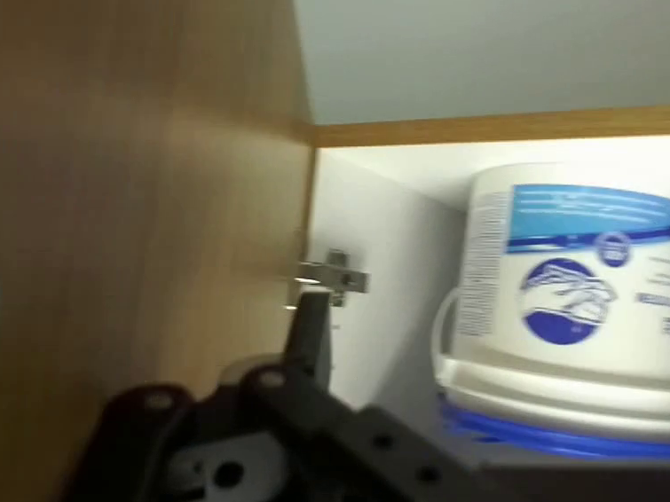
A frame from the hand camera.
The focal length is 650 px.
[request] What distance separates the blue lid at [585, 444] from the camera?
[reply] approximately 407 millimeters
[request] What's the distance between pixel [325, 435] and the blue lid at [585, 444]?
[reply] approximately 364 millimeters
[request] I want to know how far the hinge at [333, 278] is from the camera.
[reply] approximately 494 millimeters
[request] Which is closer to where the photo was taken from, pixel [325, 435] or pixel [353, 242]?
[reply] pixel [325, 435]
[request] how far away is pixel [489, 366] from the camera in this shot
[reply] approximately 445 millimeters
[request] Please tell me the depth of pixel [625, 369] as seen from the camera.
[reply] approximately 410 millimeters
